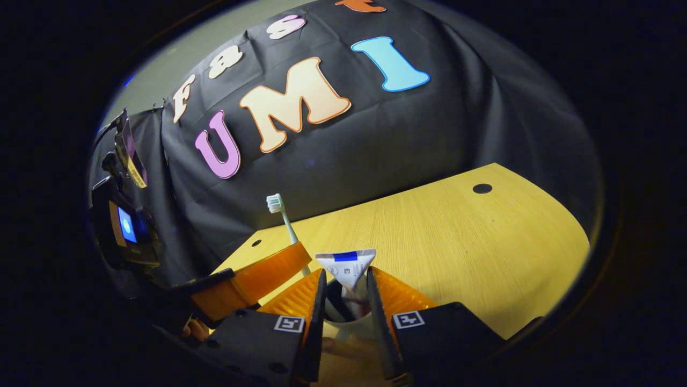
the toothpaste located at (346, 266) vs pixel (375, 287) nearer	Pixel (375, 287)
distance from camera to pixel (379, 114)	44.8 centimetres
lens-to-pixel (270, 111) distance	48.3 centimetres
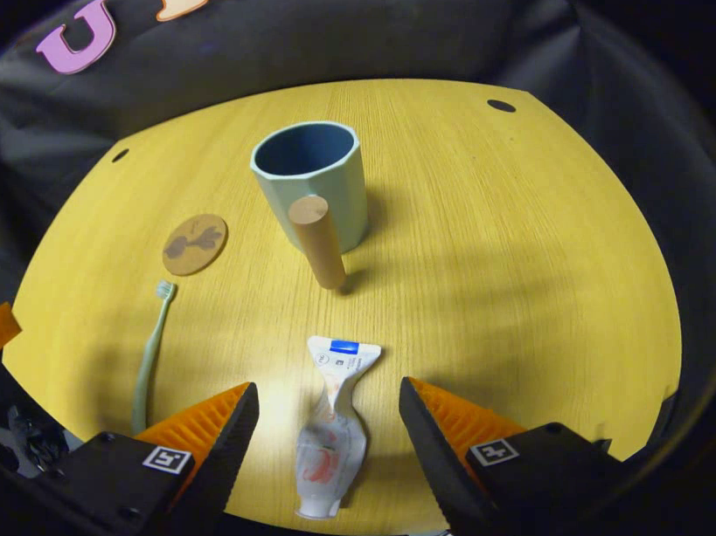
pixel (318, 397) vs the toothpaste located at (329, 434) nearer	The toothpaste located at (329, 434)
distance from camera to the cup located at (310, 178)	15.5 centimetres
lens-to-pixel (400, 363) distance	18.0 centimetres
